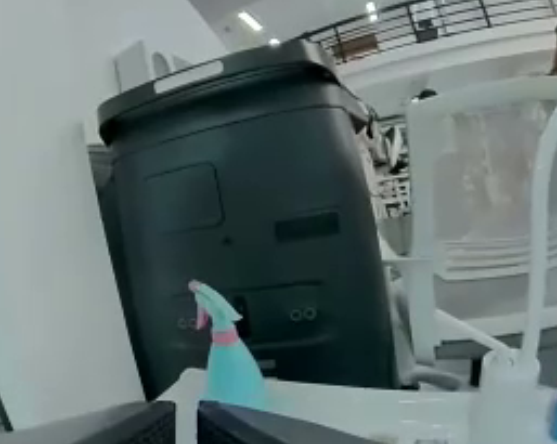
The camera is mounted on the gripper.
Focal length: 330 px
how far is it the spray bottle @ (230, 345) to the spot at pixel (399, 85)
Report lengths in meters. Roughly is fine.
Just about 5.75 meters.
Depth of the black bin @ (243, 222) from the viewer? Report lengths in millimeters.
About 603 millimeters from the camera.
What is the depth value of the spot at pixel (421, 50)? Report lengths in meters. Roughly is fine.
Depth: 4.90 meters.
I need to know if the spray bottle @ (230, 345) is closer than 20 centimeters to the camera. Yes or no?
no
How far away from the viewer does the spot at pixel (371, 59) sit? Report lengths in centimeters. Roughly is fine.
I'd say 513 centimeters.
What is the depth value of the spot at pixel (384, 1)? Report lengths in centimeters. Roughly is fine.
Close to 521 centimeters.
